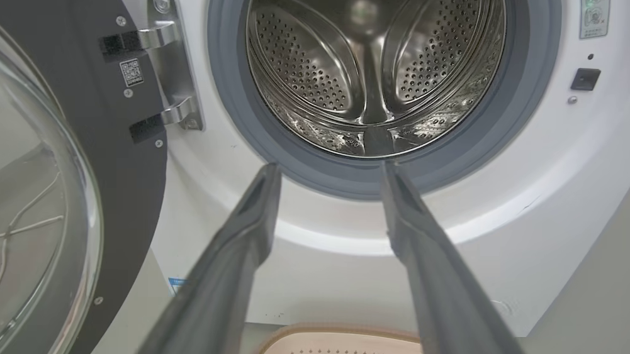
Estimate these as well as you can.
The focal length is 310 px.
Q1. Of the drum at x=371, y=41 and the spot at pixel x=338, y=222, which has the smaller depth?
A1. the spot at pixel x=338, y=222

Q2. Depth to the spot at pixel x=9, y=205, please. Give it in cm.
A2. about 23.4 cm

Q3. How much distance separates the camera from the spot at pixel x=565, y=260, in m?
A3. about 0.411 m

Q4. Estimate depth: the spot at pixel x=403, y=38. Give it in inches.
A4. about 25.3 in

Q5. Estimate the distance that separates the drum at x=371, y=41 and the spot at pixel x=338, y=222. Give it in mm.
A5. about 423 mm

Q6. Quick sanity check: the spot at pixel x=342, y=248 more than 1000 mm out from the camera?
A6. no

